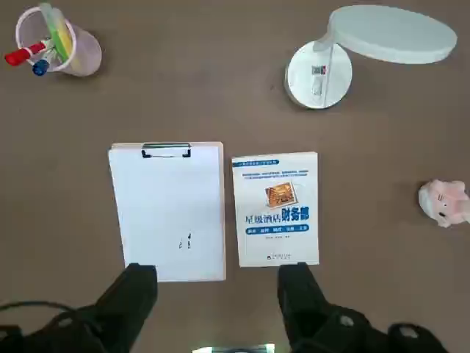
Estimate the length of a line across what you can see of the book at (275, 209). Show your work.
Actual size ~ 17.1 cm
Edges: (235, 211), (318, 208)
Size in the image = sqrt((318 - 235)**2 + (211 - 208)**2) = 83 px
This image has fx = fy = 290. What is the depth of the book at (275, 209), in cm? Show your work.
Distance = focal length * actual size / size in the image = 290 * 17.1 / 83 = 59.7 cm
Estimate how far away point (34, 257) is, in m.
0.619
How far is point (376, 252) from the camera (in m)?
0.628
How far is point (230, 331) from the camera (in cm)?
67.1
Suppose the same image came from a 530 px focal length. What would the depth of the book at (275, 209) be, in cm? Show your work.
Distance = focal length * actual size / size in the image = 530 * 17.1 / 83 = 109.2 cm
